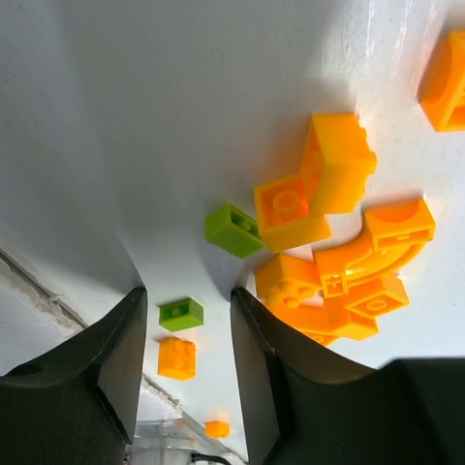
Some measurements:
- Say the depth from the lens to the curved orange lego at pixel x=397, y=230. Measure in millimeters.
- 101 mm
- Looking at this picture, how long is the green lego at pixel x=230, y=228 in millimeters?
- 18 mm
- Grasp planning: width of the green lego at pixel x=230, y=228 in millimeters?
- 12 mm
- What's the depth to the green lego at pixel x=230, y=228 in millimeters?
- 104 mm
